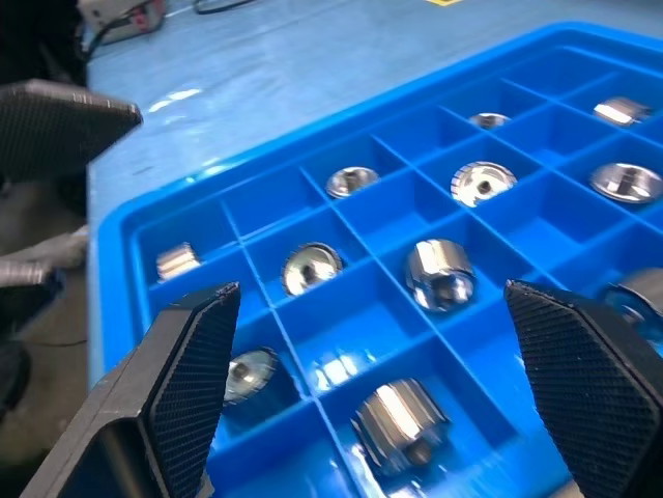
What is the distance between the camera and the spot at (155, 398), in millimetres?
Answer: Depth: 63 millimetres.
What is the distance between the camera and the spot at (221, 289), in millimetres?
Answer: Depth: 95 millimetres.
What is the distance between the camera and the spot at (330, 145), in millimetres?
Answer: Depth: 270 millimetres.
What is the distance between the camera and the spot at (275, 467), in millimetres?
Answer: Depth: 176 millimetres.
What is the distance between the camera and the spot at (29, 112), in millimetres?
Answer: Depth: 119 millimetres.
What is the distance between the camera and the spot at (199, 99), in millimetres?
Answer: Depth: 496 millimetres.
